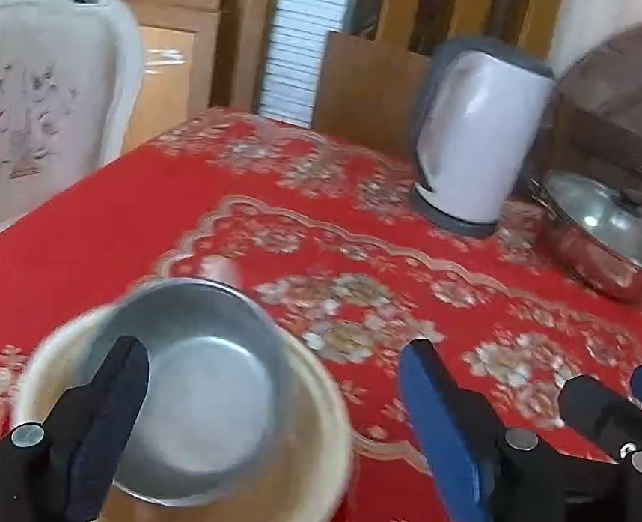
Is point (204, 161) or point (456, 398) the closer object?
point (456, 398)

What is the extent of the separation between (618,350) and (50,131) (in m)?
0.943

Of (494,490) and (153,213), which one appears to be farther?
(153,213)

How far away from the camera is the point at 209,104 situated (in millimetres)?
1136

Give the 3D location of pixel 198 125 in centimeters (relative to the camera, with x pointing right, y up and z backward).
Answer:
(-19.6, 21.9, -70.7)

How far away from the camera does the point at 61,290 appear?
0.359m

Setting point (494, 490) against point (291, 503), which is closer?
point (494, 490)

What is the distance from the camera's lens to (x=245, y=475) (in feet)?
0.543

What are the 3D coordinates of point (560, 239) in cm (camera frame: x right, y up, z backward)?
(33.1, 2.6, -57.6)

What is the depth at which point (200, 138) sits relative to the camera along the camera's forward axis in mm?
666

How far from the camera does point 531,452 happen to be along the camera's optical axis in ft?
0.254

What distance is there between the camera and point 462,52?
47.1cm

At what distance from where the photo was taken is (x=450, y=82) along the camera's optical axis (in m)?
0.486

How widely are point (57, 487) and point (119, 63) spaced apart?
850mm

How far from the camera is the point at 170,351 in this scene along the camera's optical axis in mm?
222

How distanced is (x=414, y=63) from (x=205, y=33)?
1.723ft

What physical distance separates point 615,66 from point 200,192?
1.133 metres
